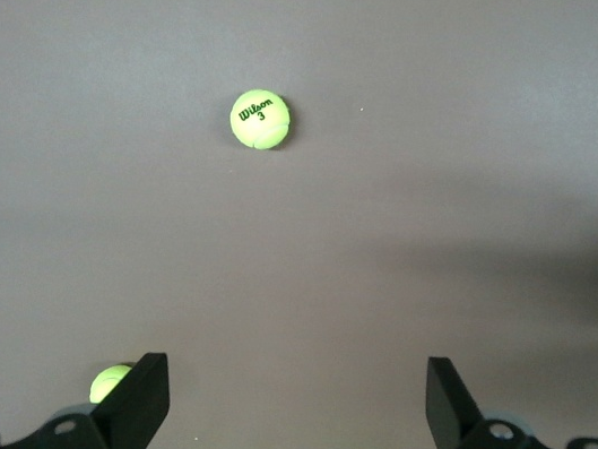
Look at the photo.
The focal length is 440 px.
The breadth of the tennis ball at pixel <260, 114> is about 2.6 inches.
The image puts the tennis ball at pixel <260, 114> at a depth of 19.3 inches.
